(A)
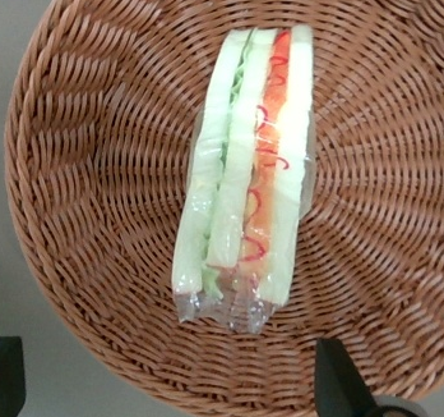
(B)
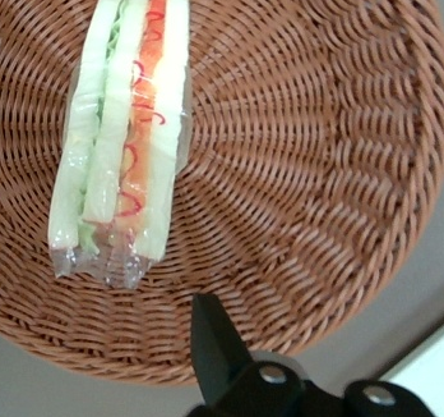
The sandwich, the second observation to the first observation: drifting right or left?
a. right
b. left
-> a
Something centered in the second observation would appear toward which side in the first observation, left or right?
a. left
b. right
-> b
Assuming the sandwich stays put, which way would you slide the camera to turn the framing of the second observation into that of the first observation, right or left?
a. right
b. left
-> b
